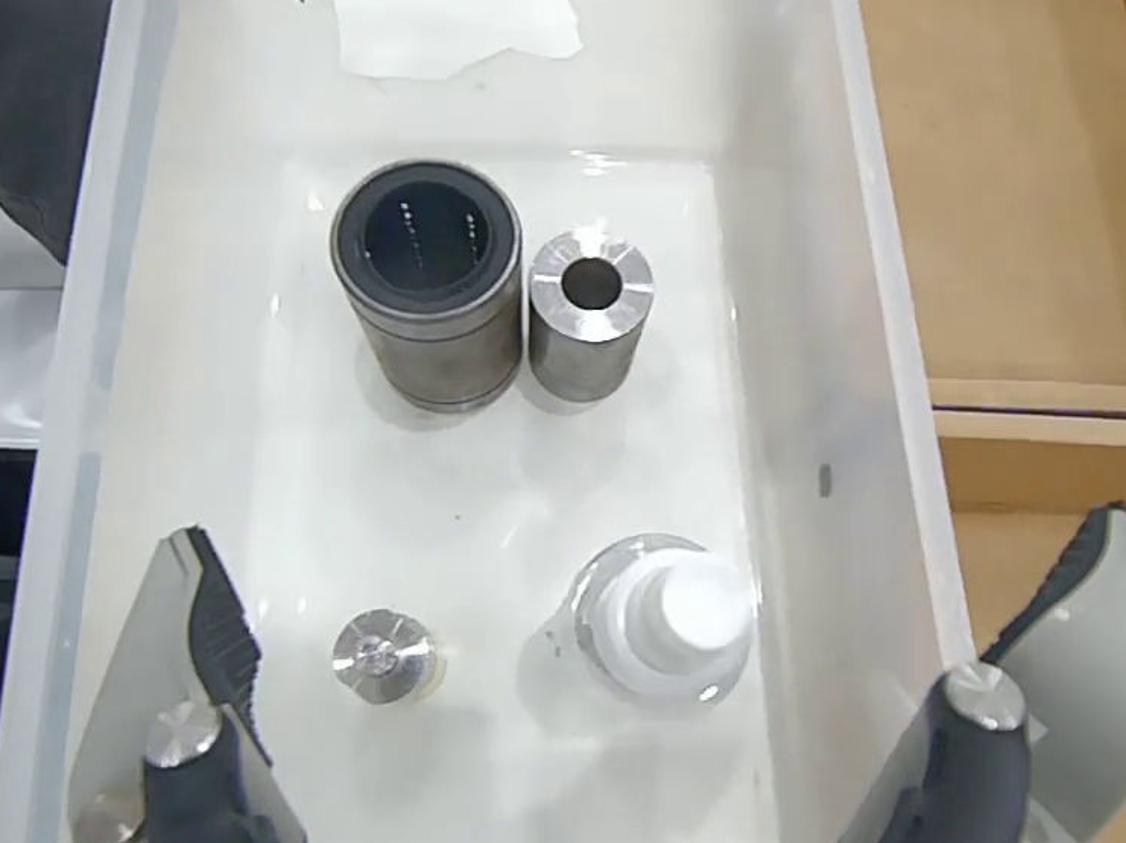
Input: Jaw opening for the small silver stud (mm)?
Output: 26 mm
Input: Camera-to-small silver stud range (mm)?
Output: 189 mm
